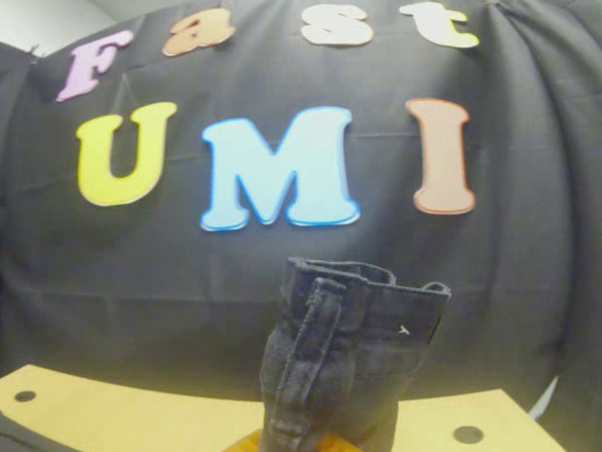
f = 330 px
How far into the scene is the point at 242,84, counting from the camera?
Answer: The range from the camera to the point at 242,84 is 73.2 cm.
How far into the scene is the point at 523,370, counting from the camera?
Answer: The range from the camera to the point at 523,370 is 61.4 cm.
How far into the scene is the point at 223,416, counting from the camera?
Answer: The range from the camera to the point at 223,416 is 46.2 cm.
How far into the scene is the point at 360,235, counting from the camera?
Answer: The range from the camera to the point at 360,235 is 66.5 cm.
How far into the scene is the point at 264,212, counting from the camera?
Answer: The range from the camera to the point at 264,212 is 68.4 cm.
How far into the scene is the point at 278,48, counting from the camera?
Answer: The range from the camera to the point at 278,48 is 74.2 cm.
